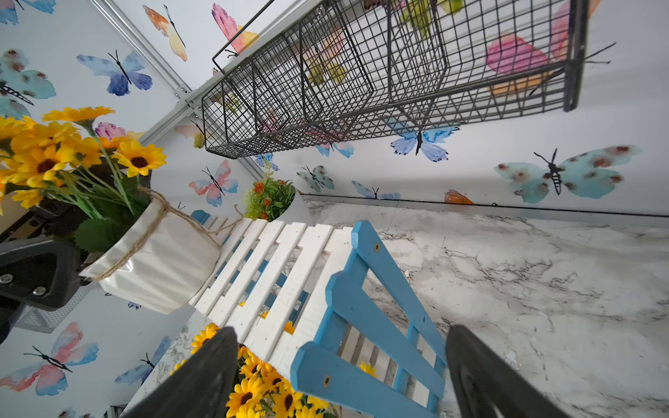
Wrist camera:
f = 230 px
Query: Along the viewing direction, how far away is the spot at (590, 366)? Reply in plain English.
Result: The camera is 0.263 m from the spot at (590, 366).
Query: How far are the spot at (508, 179) and the spot at (320, 189) from each other? Reply in plain English.
Result: Just about 0.487 m.
Query: The spot at (259, 57) and the spot at (320, 189): how much farther off is the second one? Reply in plain English.
Result: 0.318 m farther.
Query: Does the spot at (599, 75) lie beyond 0.12 m of the camera? Return a boolean.
Result: True
Query: The spot at (508, 179) or the spot at (342, 296): which one is farther away from the camera? Reply in plain English.
Result: The spot at (508, 179) sits farther back.
Query: How far is the spot at (605, 23) from where the picture was taken? Reply in plain English.
Result: The camera is 0.230 m from the spot at (605, 23).
